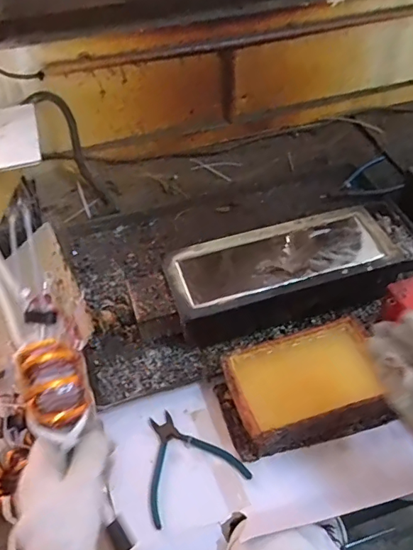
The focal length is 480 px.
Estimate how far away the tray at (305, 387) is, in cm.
63.3
